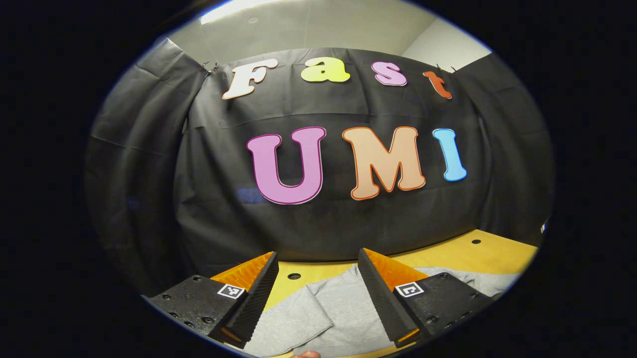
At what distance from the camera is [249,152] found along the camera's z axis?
0.593m

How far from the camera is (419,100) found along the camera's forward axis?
1.953 ft

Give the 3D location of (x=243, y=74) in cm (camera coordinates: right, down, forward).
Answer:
(-41.3, -66.6, 61.3)

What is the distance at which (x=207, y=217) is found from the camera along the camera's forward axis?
559 millimetres

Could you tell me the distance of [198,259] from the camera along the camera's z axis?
0.507 meters

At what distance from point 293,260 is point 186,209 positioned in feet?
1.812

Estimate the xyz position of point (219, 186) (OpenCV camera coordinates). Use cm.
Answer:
(-42.3, 2.5, 58.4)

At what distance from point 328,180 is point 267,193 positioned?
0.779 feet

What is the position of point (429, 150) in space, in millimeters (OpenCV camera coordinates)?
(487, -156, 569)

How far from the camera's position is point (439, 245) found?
0.523m

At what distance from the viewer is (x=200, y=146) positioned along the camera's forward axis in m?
0.559

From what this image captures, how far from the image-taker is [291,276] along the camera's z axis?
52.0 cm

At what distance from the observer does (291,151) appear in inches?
23.24

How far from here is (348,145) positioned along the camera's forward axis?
586 millimetres

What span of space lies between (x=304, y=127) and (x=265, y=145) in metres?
0.174

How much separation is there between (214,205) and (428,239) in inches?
37.91

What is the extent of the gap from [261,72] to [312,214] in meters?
0.848

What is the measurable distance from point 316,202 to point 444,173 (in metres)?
0.584
